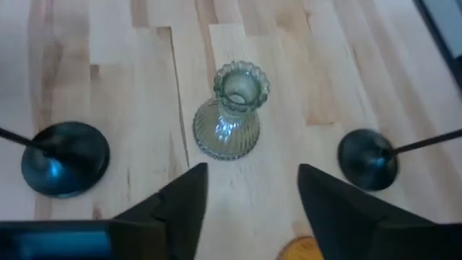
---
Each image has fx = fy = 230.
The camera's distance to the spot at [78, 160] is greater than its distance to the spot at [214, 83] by 3.7 cm.
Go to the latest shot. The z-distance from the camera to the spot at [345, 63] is 29.5 cm.
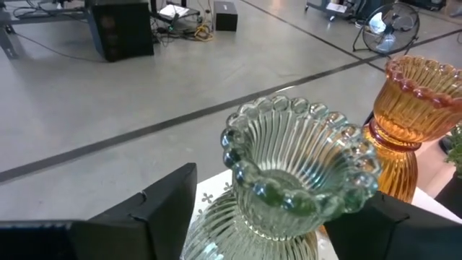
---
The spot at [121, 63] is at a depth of 212.6 cm.
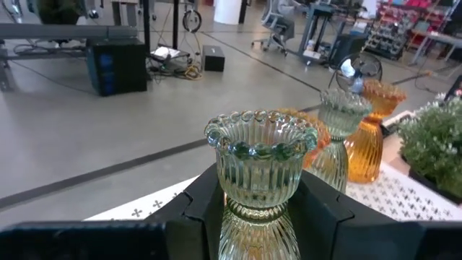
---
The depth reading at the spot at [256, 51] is 430.2 cm.
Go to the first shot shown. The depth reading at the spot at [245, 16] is 29.4 cm.
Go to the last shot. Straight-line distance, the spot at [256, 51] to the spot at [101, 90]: 290.1 cm.
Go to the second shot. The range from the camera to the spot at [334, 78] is 231.9 cm.
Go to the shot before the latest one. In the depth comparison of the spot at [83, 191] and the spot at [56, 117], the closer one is the spot at [83, 191].
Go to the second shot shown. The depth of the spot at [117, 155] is 138.3 cm.
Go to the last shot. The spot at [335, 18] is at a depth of 409.9 cm.
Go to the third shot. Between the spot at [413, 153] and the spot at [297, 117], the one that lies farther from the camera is the spot at [413, 153].
